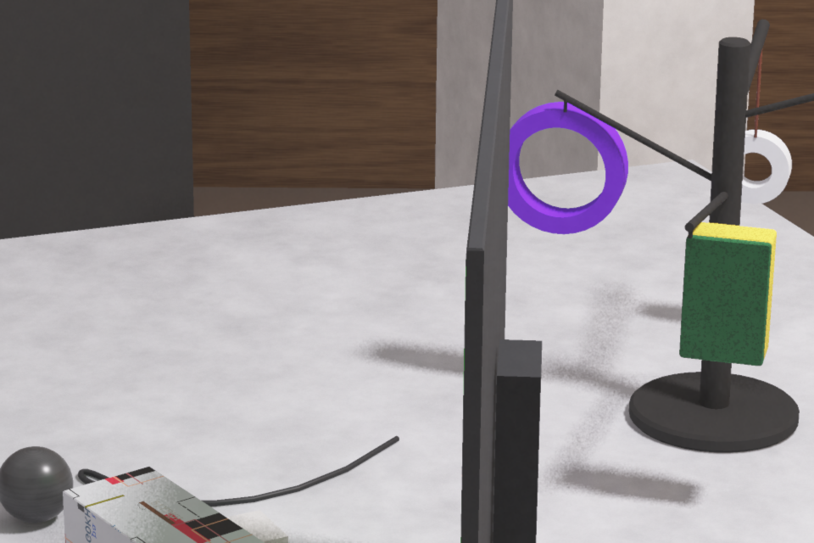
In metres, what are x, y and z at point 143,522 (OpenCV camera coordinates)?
(-0.179, 0.171, 1.700)

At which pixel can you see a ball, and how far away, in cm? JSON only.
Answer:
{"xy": [34, 484], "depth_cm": 182.6}

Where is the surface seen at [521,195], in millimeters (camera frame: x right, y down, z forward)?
(93, -62, 2028)

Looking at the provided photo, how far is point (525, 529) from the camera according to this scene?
1.44m

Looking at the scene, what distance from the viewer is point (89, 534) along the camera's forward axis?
1.73 meters

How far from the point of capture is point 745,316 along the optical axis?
1.82 meters

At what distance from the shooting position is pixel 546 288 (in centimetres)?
232.5

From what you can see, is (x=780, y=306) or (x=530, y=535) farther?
(x=780, y=306)

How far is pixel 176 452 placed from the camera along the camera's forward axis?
197.7 centimetres

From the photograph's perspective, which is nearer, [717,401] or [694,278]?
[694,278]

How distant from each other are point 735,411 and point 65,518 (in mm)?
581

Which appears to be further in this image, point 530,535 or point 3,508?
point 3,508

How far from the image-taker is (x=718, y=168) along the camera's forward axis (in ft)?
6.44

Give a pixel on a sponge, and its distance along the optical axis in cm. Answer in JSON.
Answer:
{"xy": [727, 293], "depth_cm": 182.0}

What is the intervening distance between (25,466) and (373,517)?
0.26m

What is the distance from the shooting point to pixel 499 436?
142.4cm

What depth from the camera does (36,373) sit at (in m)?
2.12

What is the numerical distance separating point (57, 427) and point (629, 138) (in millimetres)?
952

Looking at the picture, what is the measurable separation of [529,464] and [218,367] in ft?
2.45
